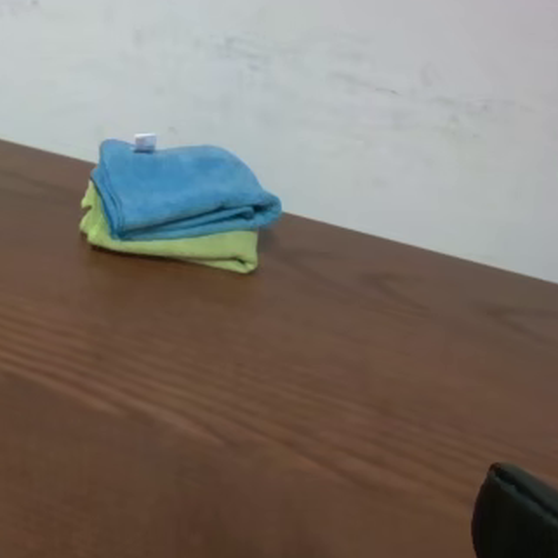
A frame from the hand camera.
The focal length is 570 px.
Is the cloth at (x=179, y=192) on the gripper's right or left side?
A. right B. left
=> B
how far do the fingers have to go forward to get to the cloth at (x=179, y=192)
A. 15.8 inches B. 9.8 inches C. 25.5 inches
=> A
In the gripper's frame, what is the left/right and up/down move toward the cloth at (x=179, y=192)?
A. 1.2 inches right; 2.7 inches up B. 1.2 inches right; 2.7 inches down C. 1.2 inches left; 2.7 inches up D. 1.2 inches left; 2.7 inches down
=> D
